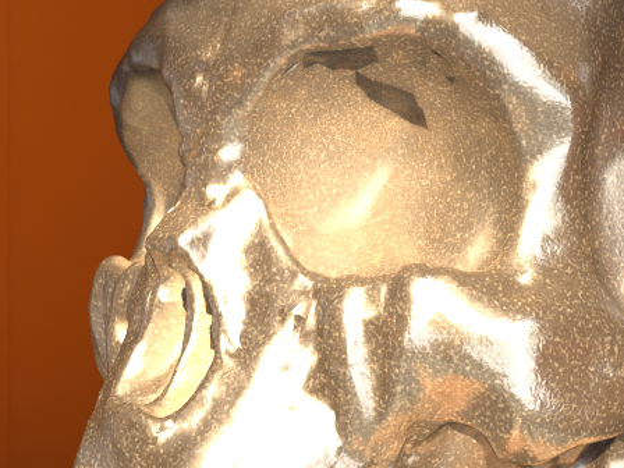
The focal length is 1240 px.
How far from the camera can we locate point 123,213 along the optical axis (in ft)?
11.6

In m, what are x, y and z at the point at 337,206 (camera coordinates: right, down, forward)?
(0.00, 0.00, 0.21)

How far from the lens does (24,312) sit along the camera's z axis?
3290 mm

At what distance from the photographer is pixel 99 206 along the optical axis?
3469mm

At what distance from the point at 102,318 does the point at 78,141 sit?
326cm

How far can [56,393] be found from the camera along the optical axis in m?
3.36

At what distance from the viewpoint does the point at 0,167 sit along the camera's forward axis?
3.22 metres

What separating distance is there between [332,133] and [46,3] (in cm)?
327

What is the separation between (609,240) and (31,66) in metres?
3.24

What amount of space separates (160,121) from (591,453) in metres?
0.10

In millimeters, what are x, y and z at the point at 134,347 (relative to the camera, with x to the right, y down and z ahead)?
(-28, 18, 201)

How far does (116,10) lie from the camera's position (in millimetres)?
3511

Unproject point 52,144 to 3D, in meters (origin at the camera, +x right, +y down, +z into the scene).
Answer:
(-0.70, -0.24, 3.35)

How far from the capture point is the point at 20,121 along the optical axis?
3279 millimetres

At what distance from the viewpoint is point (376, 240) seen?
0.67ft

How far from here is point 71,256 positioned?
3.40 m

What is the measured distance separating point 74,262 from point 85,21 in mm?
667

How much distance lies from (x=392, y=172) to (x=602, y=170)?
0.12 ft
